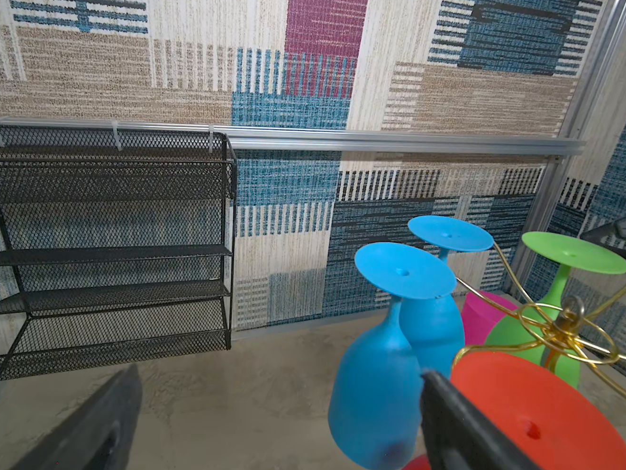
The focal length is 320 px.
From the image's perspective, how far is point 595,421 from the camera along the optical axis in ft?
0.586

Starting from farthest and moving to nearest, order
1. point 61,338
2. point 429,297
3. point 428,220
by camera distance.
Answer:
1. point 61,338
2. point 428,220
3. point 429,297

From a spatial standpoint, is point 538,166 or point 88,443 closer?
point 88,443

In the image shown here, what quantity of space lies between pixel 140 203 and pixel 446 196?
649 millimetres

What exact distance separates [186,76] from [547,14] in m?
0.697

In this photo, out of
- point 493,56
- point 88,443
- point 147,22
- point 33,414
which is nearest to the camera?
point 88,443

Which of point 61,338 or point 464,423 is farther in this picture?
point 61,338

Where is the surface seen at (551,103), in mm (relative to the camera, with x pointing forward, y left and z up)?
(750, -528, 277)

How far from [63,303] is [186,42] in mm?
429

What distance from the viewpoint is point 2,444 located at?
415mm

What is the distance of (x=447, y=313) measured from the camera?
352 millimetres

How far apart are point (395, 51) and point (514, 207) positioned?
531mm

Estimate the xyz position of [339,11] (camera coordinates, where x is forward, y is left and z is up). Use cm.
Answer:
(48.8, -4.1, 33.3)

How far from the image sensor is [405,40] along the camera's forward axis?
0.552m

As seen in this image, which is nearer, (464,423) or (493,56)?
(464,423)

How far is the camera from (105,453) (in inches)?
2.93

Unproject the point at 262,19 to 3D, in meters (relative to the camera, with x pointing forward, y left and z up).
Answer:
(0.451, 0.077, 0.304)

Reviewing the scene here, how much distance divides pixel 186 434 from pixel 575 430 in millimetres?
468

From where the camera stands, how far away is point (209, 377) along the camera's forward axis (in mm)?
559

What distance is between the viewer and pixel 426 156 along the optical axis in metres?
0.695

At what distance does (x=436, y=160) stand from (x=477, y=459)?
694 mm

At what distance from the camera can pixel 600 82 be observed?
0.733 m

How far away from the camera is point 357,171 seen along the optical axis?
0.645 m
